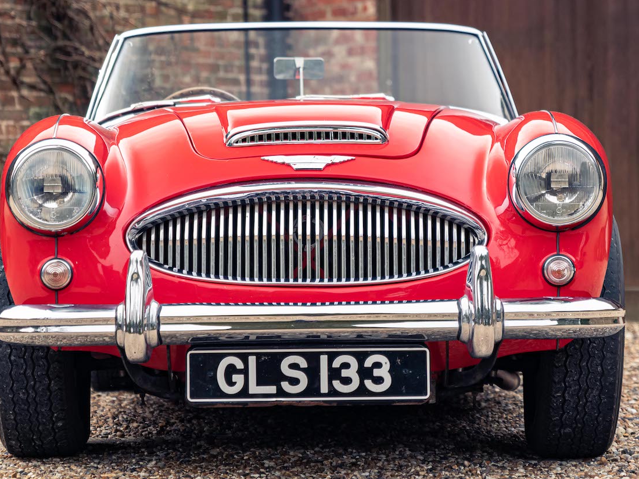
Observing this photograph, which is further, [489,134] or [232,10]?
[232,10]

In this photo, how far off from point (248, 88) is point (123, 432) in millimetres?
1240

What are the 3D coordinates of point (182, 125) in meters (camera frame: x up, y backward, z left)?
(0.31, -3.29, 0.37)

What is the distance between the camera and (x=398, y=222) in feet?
9.88

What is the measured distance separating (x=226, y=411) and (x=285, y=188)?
4.72 ft

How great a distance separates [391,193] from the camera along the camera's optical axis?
300cm

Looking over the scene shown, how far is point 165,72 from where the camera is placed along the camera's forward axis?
4251 millimetres

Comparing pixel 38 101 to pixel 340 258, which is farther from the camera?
pixel 38 101

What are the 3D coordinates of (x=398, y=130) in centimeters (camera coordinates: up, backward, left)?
(29, -324, -21)

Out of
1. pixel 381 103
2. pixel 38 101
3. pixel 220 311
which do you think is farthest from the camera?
pixel 38 101

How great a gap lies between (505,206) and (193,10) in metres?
5.35

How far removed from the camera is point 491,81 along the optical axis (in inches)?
162

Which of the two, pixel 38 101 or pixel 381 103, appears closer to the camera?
pixel 381 103

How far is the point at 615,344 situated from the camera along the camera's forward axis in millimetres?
3209

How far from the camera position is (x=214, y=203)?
2.99 meters

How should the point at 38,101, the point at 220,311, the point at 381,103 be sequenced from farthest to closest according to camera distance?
the point at 38,101 > the point at 381,103 > the point at 220,311

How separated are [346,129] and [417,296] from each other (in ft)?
1.65

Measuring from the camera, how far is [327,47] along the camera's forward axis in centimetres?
424

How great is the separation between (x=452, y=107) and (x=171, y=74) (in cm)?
99

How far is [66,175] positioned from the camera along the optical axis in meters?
3.05

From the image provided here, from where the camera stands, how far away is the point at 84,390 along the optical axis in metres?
3.38

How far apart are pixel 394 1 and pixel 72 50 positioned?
211 cm

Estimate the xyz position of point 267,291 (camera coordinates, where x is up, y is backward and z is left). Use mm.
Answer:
(-127, -2983, 127)
